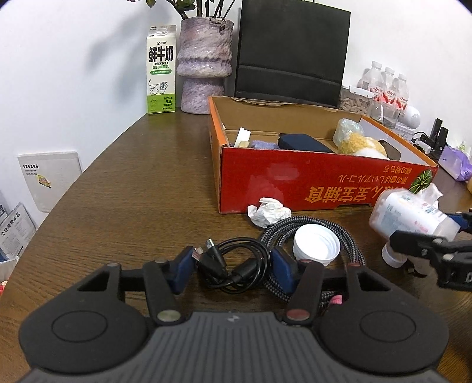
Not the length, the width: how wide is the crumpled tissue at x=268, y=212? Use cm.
about 3.2 centimeters
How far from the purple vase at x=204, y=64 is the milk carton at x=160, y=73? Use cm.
about 11.7 centimeters
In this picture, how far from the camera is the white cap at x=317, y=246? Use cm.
about 16.8 centimeters
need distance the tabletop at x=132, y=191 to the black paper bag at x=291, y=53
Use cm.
about 44.9 centimeters
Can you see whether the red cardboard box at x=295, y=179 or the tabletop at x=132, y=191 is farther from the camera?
the tabletop
